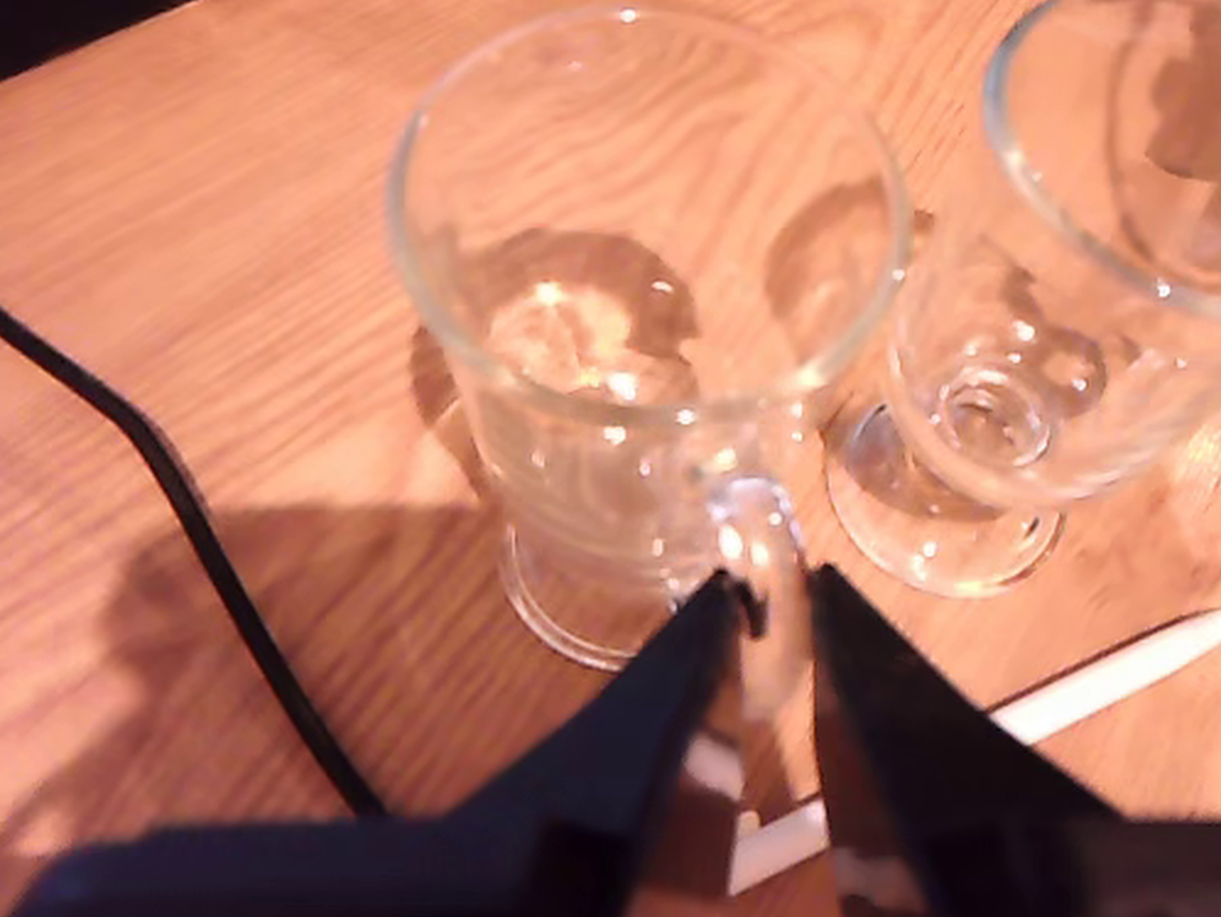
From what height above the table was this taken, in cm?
22.0 cm

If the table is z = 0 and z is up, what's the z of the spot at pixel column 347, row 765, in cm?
0.0 cm

